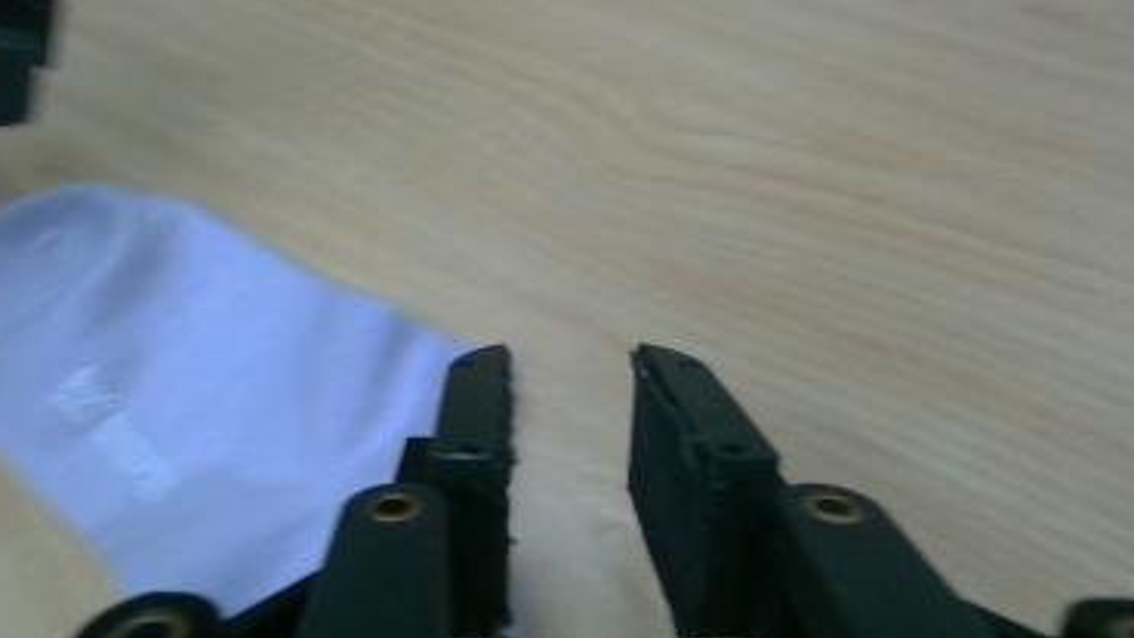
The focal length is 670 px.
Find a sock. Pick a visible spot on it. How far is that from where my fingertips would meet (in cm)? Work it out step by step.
Where the fingertips would meet: pixel (566, 396), depth ≈ 11.2 cm
Sock: pixel (195, 389), depth ≈ 17.1 cm
Forward = object depth − fingertip depth = 17.1 − 11.2 = 5.9 cm
Right of the fingertips ≈ -9.0 cm
Down from the fingertips ≈ 0.2 cm
Total distance = √(forward² + right² + down²) = √(5.9² + (-9.0)² + 0.2²) = 10.8 cm
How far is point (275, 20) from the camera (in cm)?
26.4
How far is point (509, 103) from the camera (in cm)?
21.9
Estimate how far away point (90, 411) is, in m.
0.171
